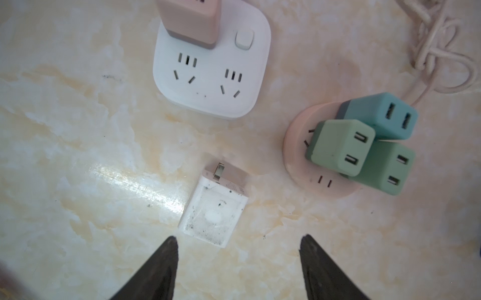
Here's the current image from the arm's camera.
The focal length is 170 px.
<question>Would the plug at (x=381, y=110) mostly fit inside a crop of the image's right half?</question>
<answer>yes</answer>
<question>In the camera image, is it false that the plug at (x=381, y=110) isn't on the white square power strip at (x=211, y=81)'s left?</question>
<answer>no</answer>
